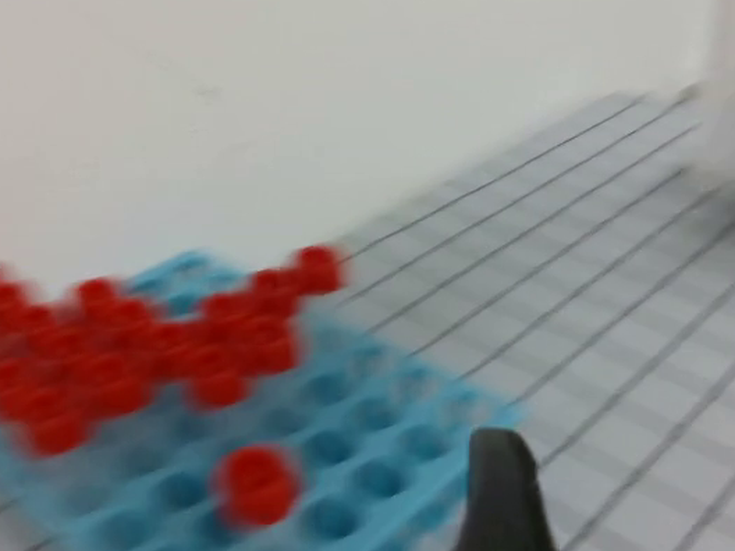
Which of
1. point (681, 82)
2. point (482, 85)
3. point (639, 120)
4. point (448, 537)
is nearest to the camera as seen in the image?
point (448, 537)

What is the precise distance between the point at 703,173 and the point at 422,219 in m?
0.223

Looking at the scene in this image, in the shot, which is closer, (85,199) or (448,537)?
(448,537)

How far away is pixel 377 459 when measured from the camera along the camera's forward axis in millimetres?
375

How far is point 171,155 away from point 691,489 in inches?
14.18

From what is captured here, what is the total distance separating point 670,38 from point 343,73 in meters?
0.516

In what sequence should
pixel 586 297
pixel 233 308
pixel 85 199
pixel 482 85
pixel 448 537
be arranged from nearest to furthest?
1. pixel 448 537
2. pixel 233 308
3. pixel 85 199
4. pixel 586 297
5. pixel 482 85

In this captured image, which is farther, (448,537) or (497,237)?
(497,237)

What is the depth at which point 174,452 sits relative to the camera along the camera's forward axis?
37.8cm

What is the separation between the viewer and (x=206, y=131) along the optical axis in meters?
0.557

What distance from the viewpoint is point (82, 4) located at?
1.540 feet

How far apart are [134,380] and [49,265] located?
0.498ft

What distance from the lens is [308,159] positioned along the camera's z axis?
0.631m

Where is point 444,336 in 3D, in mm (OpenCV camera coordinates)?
(49, 38, 532)

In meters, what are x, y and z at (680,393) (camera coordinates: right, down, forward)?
(0.176, 0.066, 0.479)

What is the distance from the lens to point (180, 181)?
0.555m

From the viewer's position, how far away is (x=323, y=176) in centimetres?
64.9

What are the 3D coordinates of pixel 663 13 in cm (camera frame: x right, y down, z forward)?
(32.6, -29.0, 94.1)

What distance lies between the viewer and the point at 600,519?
40.4 centimetres

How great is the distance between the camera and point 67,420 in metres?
0.363

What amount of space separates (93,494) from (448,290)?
296mm

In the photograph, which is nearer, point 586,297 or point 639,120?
point 586,297

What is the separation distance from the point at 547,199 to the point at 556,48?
7.58 inches
